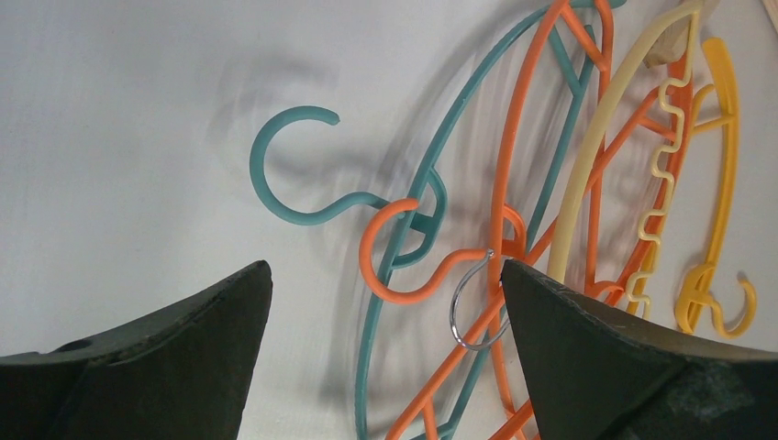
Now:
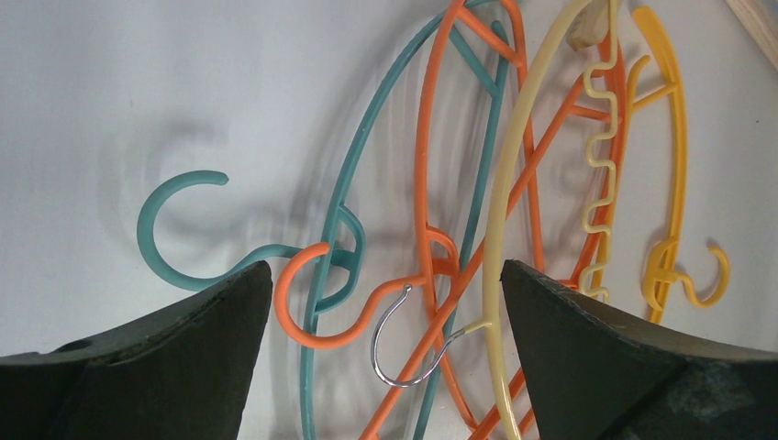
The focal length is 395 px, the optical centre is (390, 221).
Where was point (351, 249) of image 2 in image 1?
[429, 214]
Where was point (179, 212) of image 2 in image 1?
[282, 146]
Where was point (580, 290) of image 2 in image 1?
[626, 293]
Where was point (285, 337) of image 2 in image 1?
[352, 290]
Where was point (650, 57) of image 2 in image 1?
[713, 86]
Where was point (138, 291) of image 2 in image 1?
[230, 217]
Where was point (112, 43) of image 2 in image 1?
out of view
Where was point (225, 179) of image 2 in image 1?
[336, 119]
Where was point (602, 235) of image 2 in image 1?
[652, 244]
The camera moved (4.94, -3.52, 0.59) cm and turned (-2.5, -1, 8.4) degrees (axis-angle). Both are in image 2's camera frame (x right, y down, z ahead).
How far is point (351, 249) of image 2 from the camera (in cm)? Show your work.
In image 1: (429, 214)
Lens distortion: small
Without the rotation = (429, 214) rotated by (2.5, 1, -8.4) degrees = (433, 191)
Parallax in x = 433 - 351 = 82 px
Pixels from centre = 433 - 390 = 43 px
Depth = (focal length × move right - pixels from centre × move ahead) / parallax = (395 × 4.94 - 43 × 0.59) / 82 = (1951.3 - 25.37) / 82 = 1925.93 / 82 = 23.5 cm
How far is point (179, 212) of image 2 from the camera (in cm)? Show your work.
In image 1: (282, 146)
Lens distortion: small
Without the rotation = (282, 146) rotated by (2.5, 1, -8.4) degrees = (277, 145)
Parallax in x = 277 - 179 = 98 px
Pixels from centre = 277 - 390 = -113 px
Depth = (focal length × move right - pixels from centre × move ahead) / parallax = (395 × 4.94 - (-113) × 0.59) / 98 = (1951.3 - (-66.67)) / 98 = 2017.97 / 98 = 20.6 cm
